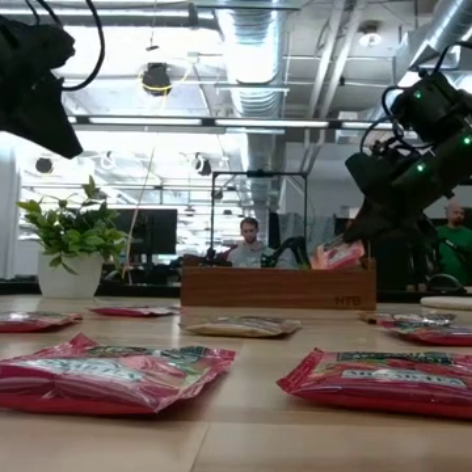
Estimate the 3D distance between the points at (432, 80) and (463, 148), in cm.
10.2
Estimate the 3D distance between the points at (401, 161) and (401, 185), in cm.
3.4
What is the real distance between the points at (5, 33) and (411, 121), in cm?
46.0
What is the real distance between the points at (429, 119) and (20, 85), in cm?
43.9
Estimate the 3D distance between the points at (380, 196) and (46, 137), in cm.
37.7
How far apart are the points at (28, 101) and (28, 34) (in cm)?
8.1
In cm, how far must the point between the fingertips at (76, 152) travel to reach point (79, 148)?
1.1
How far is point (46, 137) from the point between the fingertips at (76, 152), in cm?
3.4
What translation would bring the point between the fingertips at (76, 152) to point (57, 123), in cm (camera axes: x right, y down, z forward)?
-0.7, -2.4, -3.1
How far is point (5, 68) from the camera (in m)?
0.381
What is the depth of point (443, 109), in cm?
50.9
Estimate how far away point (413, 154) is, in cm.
53.4
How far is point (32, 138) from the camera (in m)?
0.460
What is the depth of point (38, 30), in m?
0.443
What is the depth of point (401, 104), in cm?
54.2
